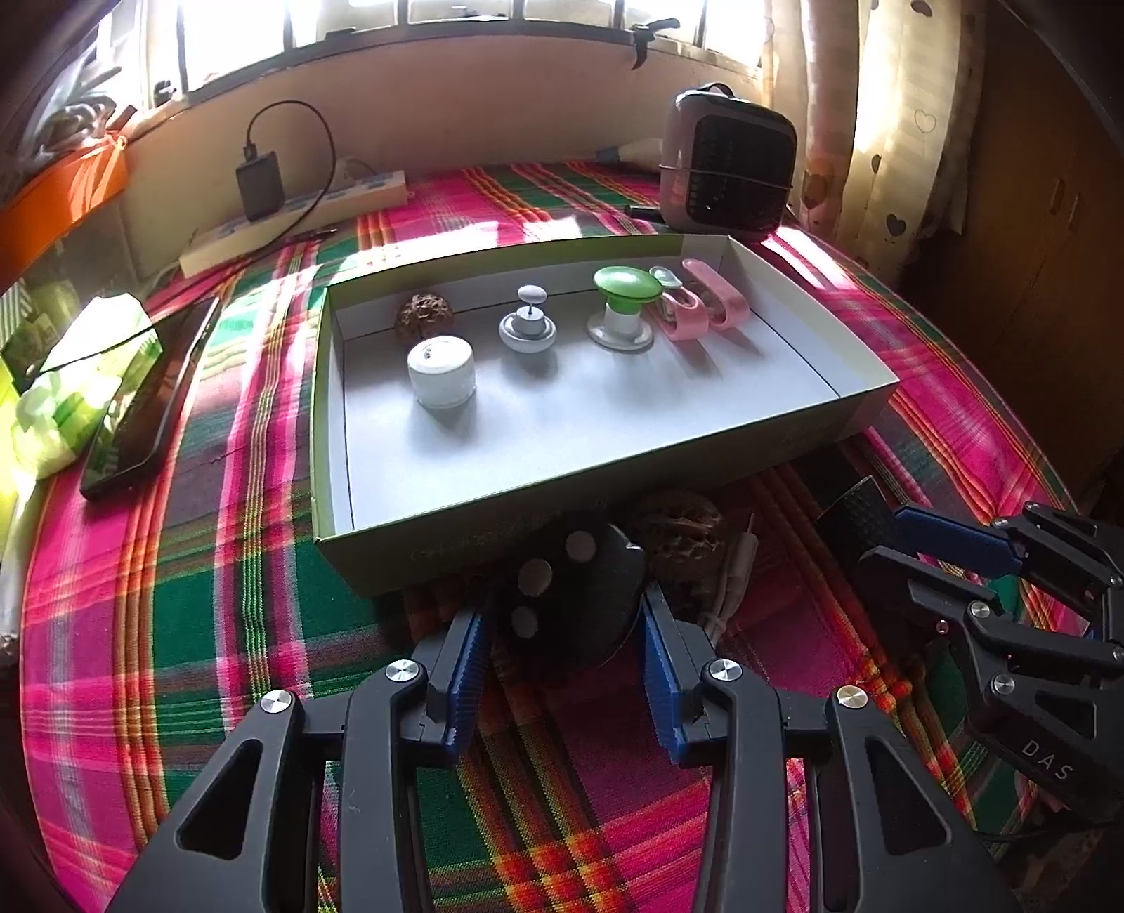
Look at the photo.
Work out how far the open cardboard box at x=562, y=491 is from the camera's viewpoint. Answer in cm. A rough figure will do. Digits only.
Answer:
11
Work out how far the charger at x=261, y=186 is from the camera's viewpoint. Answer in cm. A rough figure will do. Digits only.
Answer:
28
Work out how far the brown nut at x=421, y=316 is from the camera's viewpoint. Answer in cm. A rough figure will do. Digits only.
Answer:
18
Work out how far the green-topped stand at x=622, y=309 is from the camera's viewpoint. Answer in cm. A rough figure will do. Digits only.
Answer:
19
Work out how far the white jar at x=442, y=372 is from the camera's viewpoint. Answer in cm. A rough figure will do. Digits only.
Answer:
16
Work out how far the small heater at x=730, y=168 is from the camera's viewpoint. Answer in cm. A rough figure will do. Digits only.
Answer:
26
